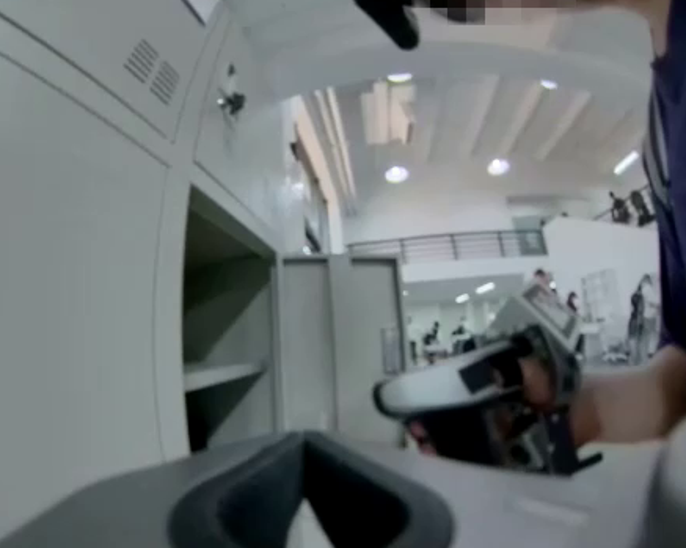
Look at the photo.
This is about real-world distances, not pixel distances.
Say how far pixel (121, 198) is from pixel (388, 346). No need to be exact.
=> ~457 millimetres
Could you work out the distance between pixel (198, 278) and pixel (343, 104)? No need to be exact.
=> ~4977 millimetres
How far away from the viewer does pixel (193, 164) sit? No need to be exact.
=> ~223 millimetres
